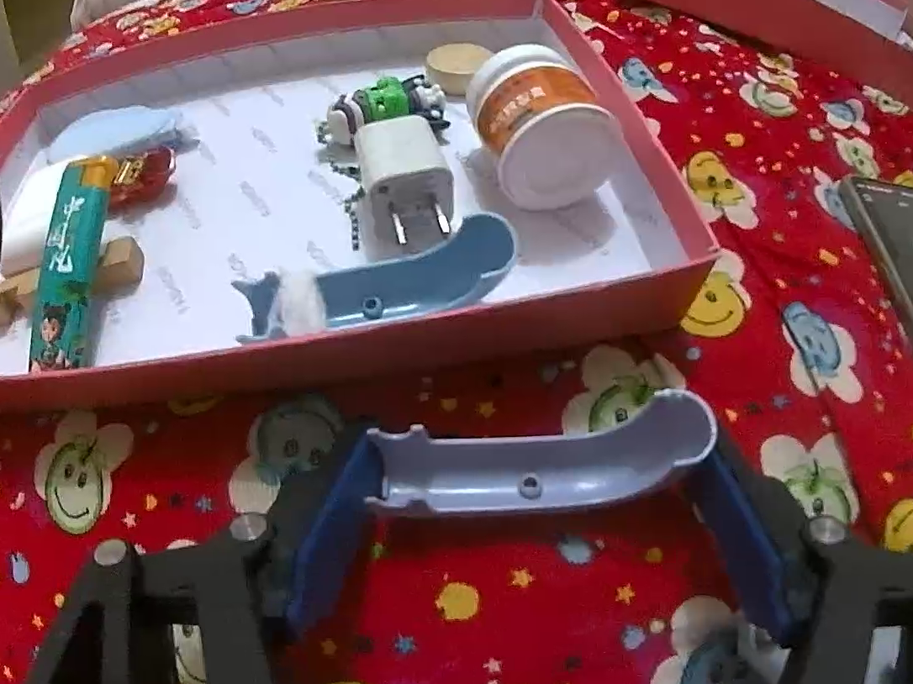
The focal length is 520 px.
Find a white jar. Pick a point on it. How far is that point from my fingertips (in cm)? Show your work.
Where the fingertips would meet: pixel (532, 424), depth ~ 13.1 cm
White jar: pixel (547, 128), depth ~ 14.1 cm
Forward = object depth - fingertip depth = 14.1 - 13.1 = 1.0 cm
Right of the fingertips ~ 0.4 cm
Down from the fingertips ~ -8.0 cm
Distance = sqrt(forward**2 + right**2 + down**2) = sqrt(1.0**2 + 0.4**2 + (-8.0)**2) = 8.1 cm
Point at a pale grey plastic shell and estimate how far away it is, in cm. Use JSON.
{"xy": [547, 456], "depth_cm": 11.1}
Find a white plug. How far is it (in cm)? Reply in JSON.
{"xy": [406, 175], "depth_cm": 13.7}
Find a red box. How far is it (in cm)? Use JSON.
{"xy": [303, 381], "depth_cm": 11.5}
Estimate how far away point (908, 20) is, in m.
0.497
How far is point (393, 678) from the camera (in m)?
0.085
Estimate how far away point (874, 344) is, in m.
0.154
